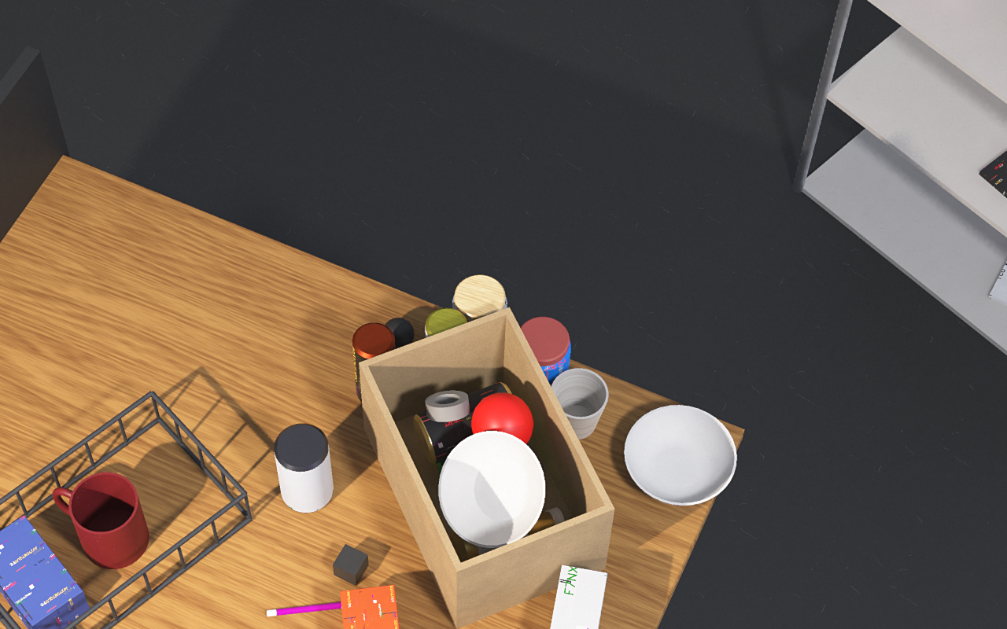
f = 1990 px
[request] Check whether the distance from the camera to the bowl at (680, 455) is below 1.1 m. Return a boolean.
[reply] false
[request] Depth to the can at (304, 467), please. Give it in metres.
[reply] 2.39
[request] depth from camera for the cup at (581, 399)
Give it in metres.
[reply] 2.57
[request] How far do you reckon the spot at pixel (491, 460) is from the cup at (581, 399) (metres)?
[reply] 0.21
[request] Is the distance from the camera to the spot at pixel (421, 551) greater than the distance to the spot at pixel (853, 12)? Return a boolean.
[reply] false
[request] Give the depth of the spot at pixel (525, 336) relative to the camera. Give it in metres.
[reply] 2.51
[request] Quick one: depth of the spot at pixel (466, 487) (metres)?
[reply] 2.40
